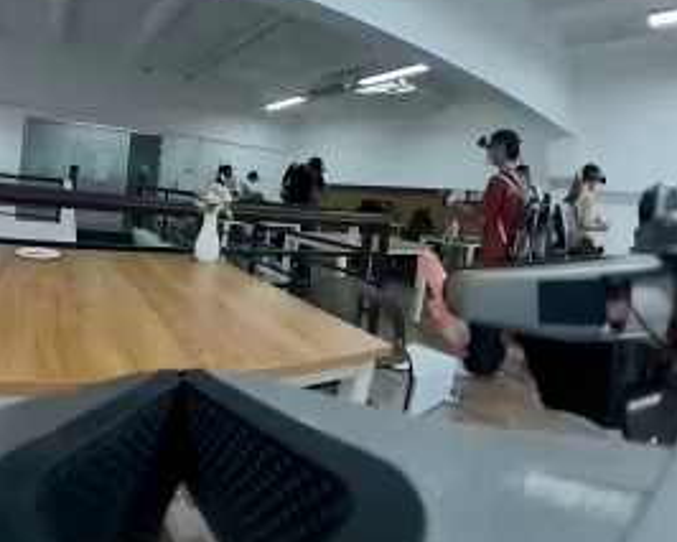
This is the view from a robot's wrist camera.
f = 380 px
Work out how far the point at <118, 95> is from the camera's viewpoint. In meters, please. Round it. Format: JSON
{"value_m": 5.1}

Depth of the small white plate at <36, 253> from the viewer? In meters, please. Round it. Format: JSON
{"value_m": 1.0}

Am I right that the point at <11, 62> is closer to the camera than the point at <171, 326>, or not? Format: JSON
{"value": false}

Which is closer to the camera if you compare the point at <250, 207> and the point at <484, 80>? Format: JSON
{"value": "point at <250, 207>"}

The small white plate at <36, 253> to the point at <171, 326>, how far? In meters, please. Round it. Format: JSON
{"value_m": 0.7}

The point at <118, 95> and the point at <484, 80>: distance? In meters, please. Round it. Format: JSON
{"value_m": 5.4}

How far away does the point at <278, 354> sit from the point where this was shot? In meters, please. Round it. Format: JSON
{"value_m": 0.8}

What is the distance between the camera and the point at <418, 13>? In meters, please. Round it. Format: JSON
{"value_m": 2.4}

